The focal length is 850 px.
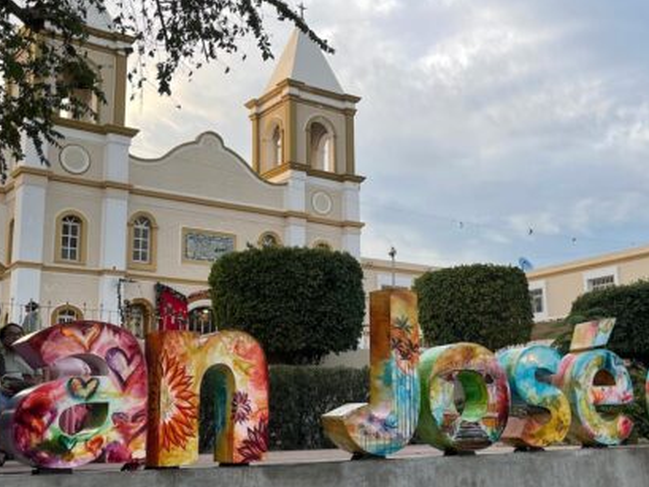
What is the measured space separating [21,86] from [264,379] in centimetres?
608

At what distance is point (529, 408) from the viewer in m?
7.13

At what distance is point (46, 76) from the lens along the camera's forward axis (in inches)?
419

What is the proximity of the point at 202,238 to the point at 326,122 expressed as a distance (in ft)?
24.4

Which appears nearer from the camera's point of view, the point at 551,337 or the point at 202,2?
the point at 202,2

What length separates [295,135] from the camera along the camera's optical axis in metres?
32.5

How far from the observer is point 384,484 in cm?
602

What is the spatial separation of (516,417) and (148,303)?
21559 mm

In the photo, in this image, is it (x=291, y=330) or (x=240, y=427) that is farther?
(x=291, y=330)

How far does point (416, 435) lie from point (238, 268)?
9.34m

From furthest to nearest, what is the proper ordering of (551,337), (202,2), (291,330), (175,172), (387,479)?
(175,172)
(551,337)
(291,330)
(202,2)
(387,479)

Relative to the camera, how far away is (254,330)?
51.1 feet

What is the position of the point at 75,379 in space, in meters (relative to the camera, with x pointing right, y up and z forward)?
(-1.47, -0.81, 5.16)

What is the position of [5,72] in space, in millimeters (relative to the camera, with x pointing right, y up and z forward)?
(-3509, 1892, 9669)

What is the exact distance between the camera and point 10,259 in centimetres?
2635

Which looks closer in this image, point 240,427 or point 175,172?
point 240,427

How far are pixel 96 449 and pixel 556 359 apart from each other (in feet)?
13.4

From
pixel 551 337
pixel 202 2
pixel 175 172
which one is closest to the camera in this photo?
pixel 202 2

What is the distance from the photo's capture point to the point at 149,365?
5542 millimetres

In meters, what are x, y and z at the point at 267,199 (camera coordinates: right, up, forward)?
(-2.08, 1.63, 31.39)

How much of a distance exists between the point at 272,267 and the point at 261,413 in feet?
33.2

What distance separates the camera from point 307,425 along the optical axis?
11351 millimetres

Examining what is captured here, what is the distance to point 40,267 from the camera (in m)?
25.6
